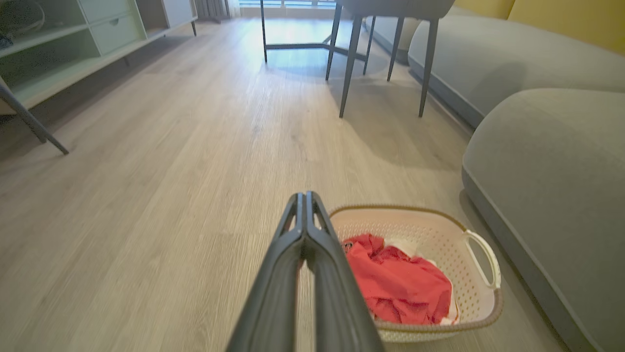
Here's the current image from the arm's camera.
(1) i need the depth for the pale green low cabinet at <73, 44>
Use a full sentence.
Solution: The camera depth at the pale green low cabinet at <73, 44> is 112.0 centimeters.
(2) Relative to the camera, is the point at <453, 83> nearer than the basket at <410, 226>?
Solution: no
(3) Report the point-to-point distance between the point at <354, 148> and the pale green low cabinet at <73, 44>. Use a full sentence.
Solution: In the real scene, the point at <354, 148> and the pale green low cabinet at <73, 44> are separated by 146.4 centimeters, point to point.
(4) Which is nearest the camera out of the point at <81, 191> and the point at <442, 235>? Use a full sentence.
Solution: Comparing how far the point at <81, 191> and the point at <442, 235> are from the camera, the nearer is the point at <442, 235>.
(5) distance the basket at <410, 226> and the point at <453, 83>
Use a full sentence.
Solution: From the basket at <410, 226> to the point at <453, 83> it is 93.9 centimeters.
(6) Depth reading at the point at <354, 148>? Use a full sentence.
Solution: Relative to the camera, the point at <354, 148> sits at a depth of 93.4 centimeters.
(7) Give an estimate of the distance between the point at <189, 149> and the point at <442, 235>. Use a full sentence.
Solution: The distance separating the point at <189, 149> and the point at <442, 235> is roughly 86.4 centimeters.
